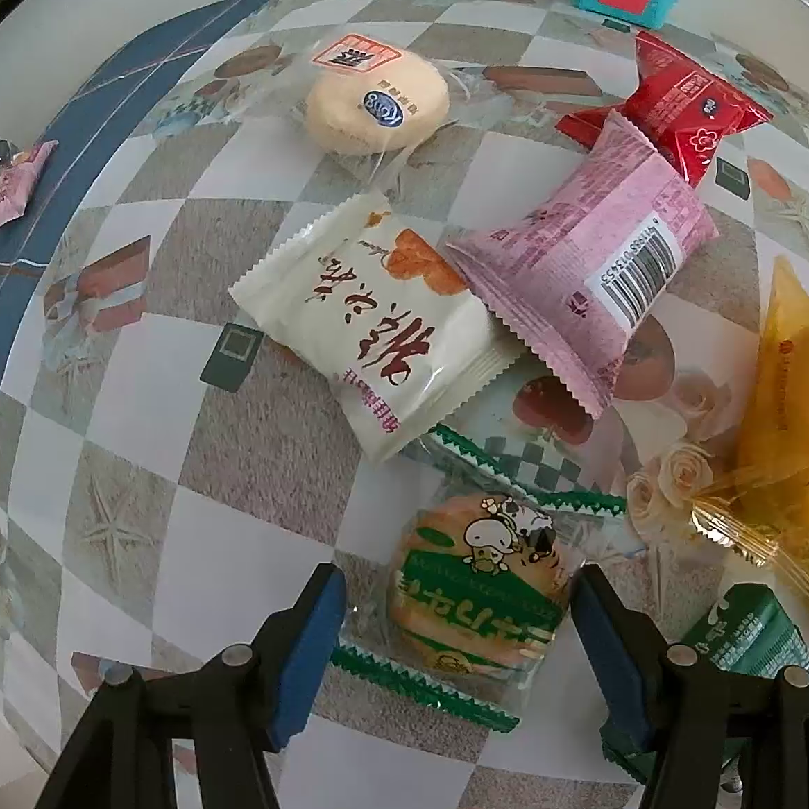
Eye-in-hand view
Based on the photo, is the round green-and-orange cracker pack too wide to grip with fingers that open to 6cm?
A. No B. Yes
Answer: A
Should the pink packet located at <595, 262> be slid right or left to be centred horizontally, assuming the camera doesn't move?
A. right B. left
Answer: B
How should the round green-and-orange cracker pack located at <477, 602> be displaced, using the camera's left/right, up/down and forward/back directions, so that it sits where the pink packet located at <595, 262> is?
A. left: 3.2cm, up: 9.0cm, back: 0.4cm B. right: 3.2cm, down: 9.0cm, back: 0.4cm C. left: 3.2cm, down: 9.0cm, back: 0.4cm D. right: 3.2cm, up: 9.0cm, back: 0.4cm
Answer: D
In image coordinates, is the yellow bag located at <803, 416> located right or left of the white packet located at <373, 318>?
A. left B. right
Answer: B
